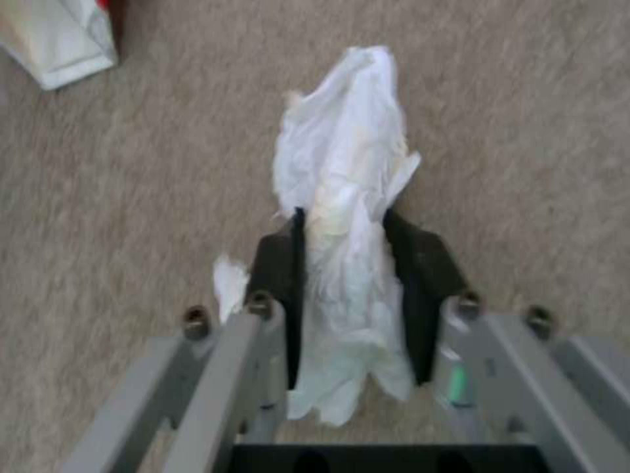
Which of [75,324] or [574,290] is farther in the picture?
[75,324]

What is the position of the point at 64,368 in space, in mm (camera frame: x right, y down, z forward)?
(-130, 51, 164)

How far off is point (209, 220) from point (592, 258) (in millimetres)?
153

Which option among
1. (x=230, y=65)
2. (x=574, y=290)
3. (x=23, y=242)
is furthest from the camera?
(x=23, y=242)

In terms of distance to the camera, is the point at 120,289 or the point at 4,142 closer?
the point at 120,289

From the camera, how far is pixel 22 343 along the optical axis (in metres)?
0.175

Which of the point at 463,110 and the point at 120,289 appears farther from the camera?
the point at 120,289

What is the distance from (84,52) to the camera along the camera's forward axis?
16.9 centimetres

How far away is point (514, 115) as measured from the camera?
5.03 inches

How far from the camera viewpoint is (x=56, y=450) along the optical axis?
16.4 centimetres

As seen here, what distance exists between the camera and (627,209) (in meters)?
0.115

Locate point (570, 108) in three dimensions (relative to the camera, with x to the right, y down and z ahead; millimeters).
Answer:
(100, -38, 124)

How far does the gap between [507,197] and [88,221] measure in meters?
0.195

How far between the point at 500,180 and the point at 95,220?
0.188 meters

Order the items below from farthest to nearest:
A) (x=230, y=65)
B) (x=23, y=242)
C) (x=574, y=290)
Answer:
(x=23, y=242)
(x=230, y=65)
(x=574, y=290)

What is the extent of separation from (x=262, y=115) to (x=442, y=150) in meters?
0.080

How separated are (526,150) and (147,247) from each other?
168mm

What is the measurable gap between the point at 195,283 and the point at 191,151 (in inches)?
1.83

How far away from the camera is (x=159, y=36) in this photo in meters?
0.152

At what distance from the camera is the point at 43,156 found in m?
0.175

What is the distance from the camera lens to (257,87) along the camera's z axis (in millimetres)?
149

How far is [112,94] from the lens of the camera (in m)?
0.160

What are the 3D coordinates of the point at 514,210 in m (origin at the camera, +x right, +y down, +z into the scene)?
(0.077, -0.008, 0.123)
